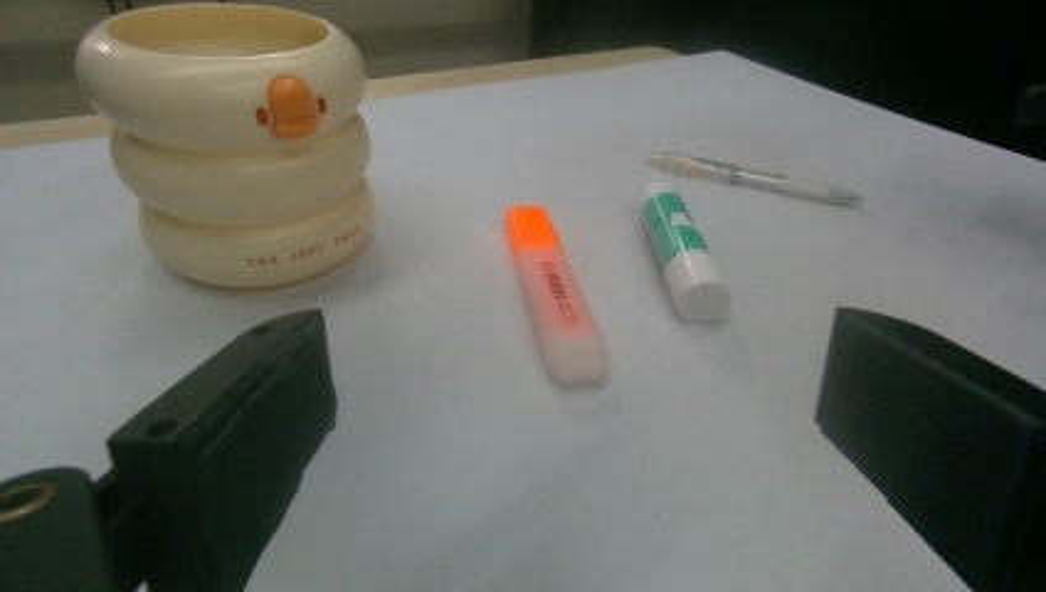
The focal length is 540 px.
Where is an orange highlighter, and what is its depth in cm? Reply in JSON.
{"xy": [563, 324], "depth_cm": 22.7}
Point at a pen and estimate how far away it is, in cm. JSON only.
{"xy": [682, 166], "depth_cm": 37.5}
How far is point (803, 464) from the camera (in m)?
0.199
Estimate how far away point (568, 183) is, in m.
0.350
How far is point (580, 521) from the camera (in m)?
0.174
